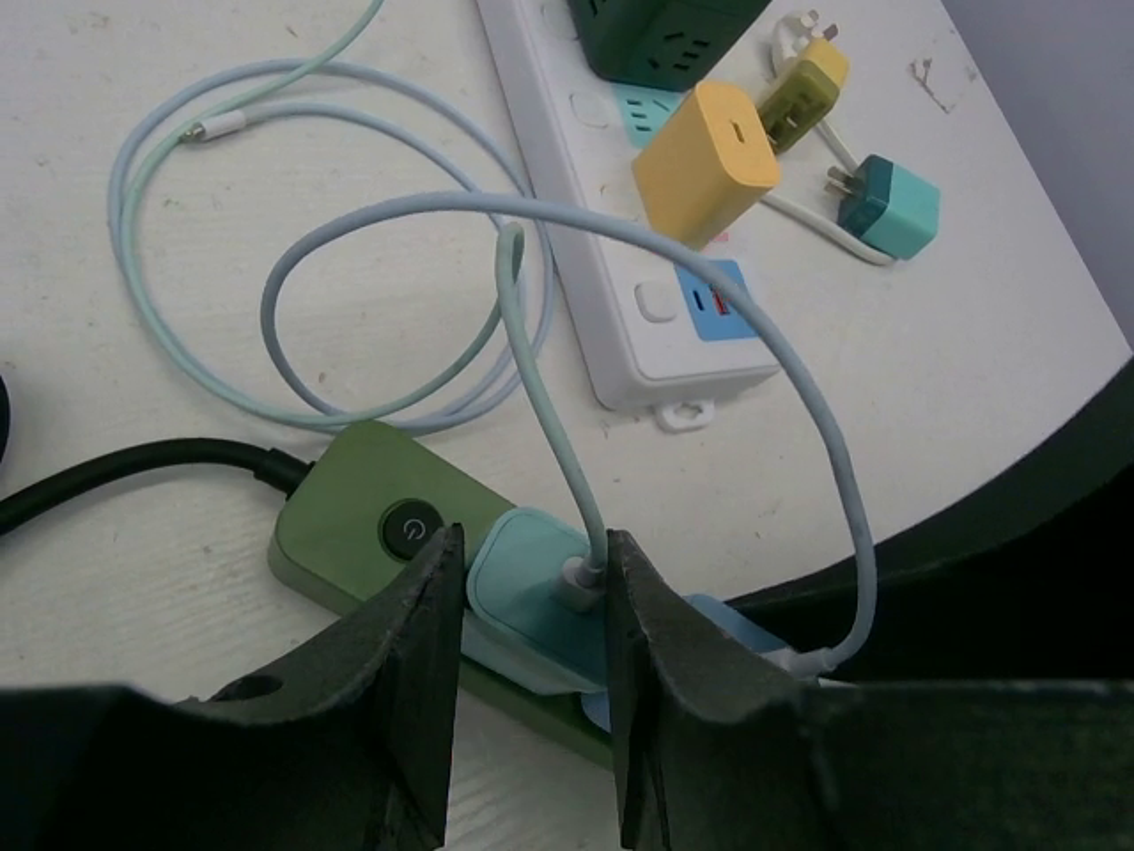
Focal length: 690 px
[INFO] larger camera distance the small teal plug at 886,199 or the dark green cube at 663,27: The small teal plug.
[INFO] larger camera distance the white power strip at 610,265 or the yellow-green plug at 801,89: The yellow-green plug.
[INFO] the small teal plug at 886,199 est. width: 4.4 cm.
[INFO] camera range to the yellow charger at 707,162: 22.9 cm.
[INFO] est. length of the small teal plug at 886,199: 6.4 cm.
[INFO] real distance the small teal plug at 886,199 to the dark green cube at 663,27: 16.4 cm.
